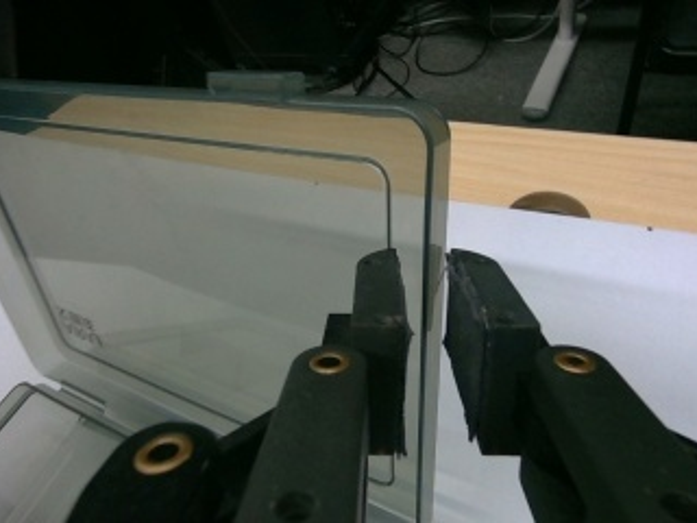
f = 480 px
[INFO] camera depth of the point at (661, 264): 21cm
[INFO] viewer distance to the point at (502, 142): 33cm
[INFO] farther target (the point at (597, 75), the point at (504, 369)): The point at (597, 75)
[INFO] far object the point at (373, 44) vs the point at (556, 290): The point at (373, 44)
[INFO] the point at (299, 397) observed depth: 6cm
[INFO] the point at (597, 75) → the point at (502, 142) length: 124cm
